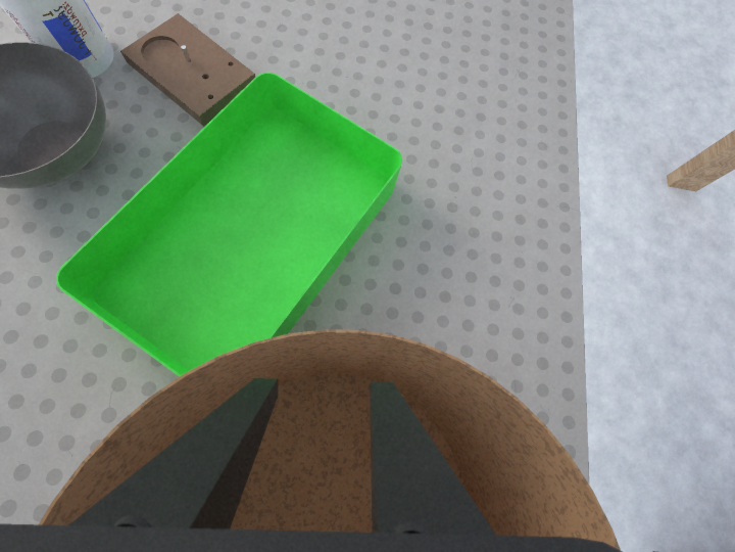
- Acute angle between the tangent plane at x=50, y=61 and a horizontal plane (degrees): 75°
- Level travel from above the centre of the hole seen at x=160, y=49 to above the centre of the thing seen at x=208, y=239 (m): 0.235 metres
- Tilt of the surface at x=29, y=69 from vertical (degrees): 25°
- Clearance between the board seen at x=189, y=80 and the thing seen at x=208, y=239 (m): 0.032 metres
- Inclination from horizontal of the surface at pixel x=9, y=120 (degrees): 38°
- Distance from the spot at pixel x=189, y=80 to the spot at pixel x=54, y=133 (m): 0.142 metres
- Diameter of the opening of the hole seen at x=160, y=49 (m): 0.039 metres
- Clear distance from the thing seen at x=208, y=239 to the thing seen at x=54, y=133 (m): 0.063 metres
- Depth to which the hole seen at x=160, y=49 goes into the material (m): 0.005 metres
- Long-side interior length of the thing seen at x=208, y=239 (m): 0.264 metres
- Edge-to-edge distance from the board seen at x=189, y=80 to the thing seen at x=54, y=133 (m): 0.057 metres
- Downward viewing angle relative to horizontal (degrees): 71°
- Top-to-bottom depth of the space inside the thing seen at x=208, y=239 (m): 0.049 metres
